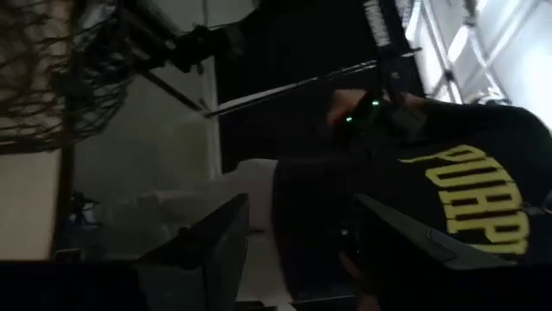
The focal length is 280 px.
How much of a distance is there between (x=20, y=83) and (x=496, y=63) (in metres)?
3.501

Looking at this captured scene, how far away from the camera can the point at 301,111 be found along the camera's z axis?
2313 mm

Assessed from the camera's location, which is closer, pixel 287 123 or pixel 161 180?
pixel 161 180

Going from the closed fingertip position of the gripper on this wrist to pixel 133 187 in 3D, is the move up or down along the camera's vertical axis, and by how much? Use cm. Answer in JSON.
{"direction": "down", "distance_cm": 14.2}

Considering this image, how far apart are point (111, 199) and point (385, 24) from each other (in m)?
1.385

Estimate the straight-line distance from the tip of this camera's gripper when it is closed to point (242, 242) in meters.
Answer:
0.030

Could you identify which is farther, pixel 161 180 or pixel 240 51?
pixel 161 180

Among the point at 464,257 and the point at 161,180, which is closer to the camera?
the point at 464,257

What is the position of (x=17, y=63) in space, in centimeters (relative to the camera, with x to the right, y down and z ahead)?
(-31.6, -11.5, 33.6)

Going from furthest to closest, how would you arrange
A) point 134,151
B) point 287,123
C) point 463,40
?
point 463,40, point 287,123, point 134,151

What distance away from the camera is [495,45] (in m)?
2.712

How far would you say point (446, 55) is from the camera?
10.191 ft

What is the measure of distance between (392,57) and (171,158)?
164.2 centimetres

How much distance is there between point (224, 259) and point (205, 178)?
219.5 cm

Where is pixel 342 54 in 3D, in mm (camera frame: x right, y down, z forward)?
(550, -876, 2363)

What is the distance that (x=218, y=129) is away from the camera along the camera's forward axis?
2.436 m

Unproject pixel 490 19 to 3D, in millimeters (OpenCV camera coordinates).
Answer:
(2137, -1394, 2779)

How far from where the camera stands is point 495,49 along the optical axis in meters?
2.709

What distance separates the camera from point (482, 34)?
2.855 meters

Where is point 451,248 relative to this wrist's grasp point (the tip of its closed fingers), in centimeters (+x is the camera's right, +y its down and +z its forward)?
(3.0, 0.2, -4.6)

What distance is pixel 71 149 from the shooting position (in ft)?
1.257

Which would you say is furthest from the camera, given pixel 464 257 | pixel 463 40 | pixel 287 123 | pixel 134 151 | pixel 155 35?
pixel 463 40

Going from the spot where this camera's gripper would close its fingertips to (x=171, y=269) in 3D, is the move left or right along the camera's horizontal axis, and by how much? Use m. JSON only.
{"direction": "left", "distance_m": 0.027}

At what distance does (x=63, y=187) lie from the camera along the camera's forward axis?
1.191 feet

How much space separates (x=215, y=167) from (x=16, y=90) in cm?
198.8

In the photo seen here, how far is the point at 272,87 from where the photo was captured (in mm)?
2438

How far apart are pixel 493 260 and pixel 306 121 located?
225.1 cm
